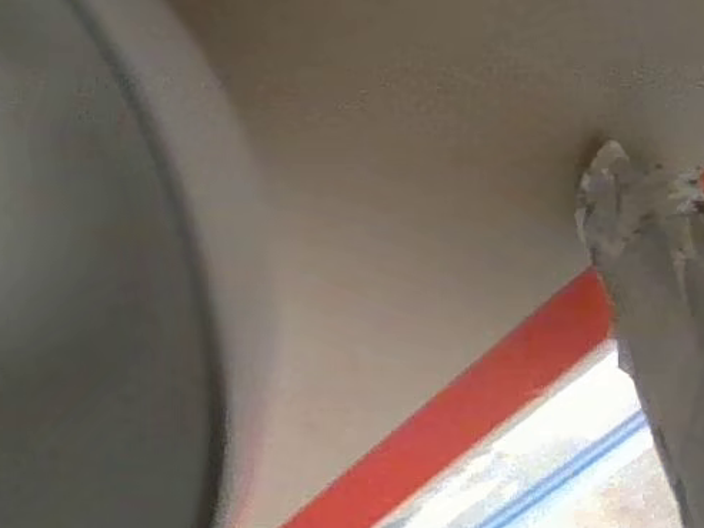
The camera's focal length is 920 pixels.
The surface at (x=419, y=151) lies at a distance from the surface at (x=69, y=57) of about five centimetres.
From the lens, the surface at (x=347, y=169) is about fourteen centimetres away.
The depth of the surface at (x=679, y=376) is ten centimetres.
The surface at (x=419, y=151) is at a depth of thirteen centimetres.
Judging by eye, the surface at (x=406, y=249) is fourteen centimetres from the camera.
